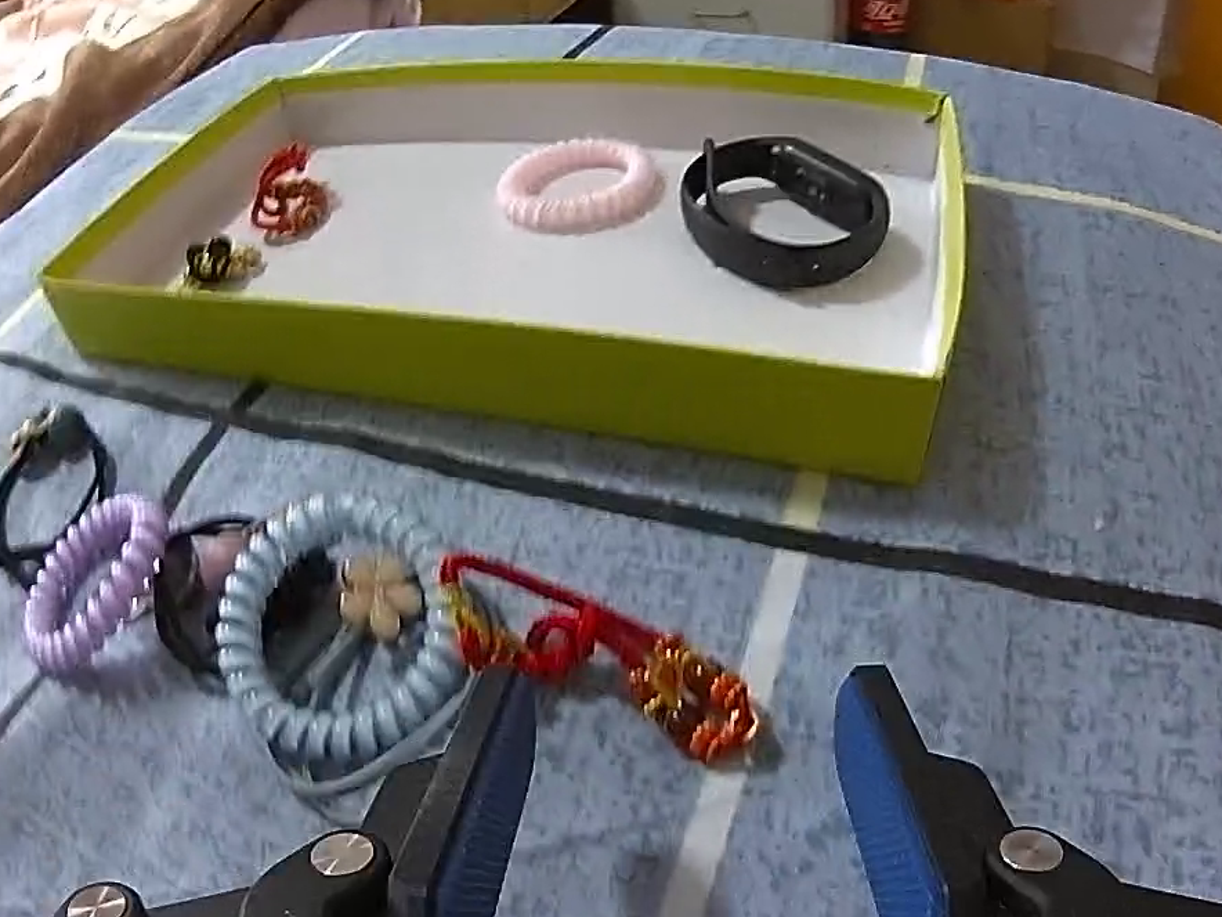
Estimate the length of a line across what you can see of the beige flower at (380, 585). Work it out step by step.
Physical size: about 1.7 cm
Edges: (380, 553), (380, 639)
Size in pixels = 639 - 553 = 86 px
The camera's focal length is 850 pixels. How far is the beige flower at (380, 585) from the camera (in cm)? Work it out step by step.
Depth = focal length * physical size / size in pixels = 850 * 1.7 / 86 = 16.8 cm
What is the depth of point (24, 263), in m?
0.29
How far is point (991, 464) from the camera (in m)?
0.19
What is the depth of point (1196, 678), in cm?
14.7
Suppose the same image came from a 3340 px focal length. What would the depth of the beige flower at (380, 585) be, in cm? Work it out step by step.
Depth = focal length * physical size / size in pixels = 3340 * 1.7 / 86 = 66.0 cm
